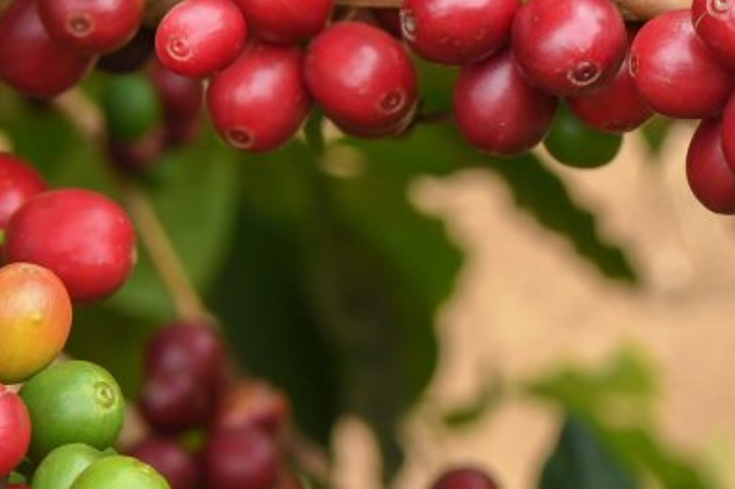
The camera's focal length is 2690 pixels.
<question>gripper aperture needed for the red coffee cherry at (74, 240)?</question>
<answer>Approx. 0.015 meters.</answer>
